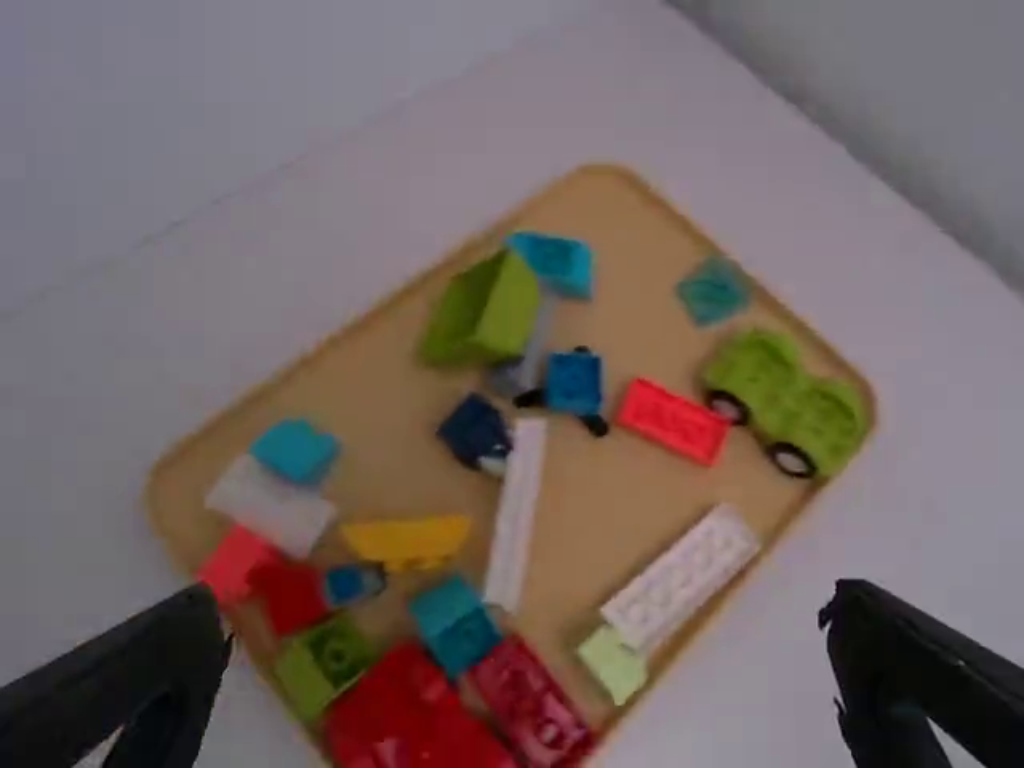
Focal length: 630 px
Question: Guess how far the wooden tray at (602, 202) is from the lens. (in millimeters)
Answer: Approximately 450 millimeters.

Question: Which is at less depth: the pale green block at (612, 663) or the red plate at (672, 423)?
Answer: The pale green block.

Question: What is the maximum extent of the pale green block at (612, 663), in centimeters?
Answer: Approximately 3.3 centimeters.

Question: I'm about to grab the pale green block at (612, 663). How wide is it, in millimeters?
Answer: Approximately 23 millimeters.

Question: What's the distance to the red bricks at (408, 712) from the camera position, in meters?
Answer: Approximately 0.289 meters.

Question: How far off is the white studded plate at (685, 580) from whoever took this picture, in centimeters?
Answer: Approximately 34.0 centimeters.

